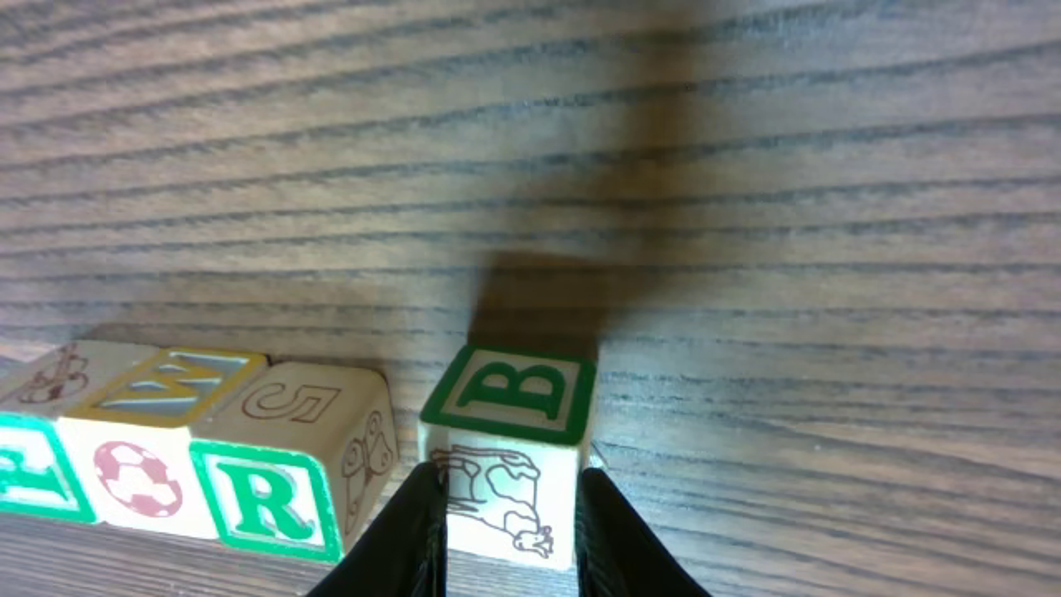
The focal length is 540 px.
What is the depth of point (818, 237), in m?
0.098
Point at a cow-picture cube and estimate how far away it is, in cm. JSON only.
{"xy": [506, 408], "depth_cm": 9.7}
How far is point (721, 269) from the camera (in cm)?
10.4
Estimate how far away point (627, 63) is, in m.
0.092
